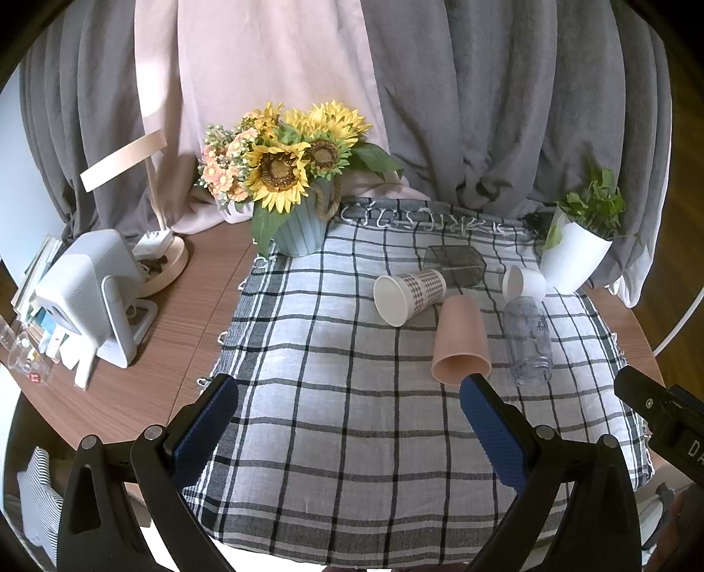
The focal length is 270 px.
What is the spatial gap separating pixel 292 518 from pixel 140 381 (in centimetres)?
30.5

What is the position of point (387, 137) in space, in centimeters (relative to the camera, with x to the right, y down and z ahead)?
(8.6, -35.5, 51.6)

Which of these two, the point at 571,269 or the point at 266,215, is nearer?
the point at 266,215

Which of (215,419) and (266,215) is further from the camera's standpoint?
(266,215)

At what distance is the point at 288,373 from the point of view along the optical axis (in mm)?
337

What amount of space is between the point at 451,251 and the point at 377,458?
37.0 centimetres

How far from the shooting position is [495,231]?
0.55 metres

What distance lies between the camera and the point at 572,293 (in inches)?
17.18

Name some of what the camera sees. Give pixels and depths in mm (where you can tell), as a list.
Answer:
- white potted plant (572, 255): 379 mm
- checked cloth (334, 422): 292 mm
- pink cup (460, 339): 293 mm
- small white cup (523, 284): 370 mm
- clear plastic cup (528, 339)
- sunflower vase (299, 220): 434 mm

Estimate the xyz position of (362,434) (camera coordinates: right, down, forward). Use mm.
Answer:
(16, 155, 282)

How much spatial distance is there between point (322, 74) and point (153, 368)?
22.75 inches

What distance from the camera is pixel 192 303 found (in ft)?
1.41

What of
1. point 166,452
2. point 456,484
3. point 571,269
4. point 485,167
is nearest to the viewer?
point 166,452

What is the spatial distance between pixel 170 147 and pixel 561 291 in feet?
3.08

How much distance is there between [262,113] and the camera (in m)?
0.33

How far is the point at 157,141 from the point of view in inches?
12.44

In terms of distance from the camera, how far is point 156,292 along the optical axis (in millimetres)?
446

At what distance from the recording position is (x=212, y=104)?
366 millimetres
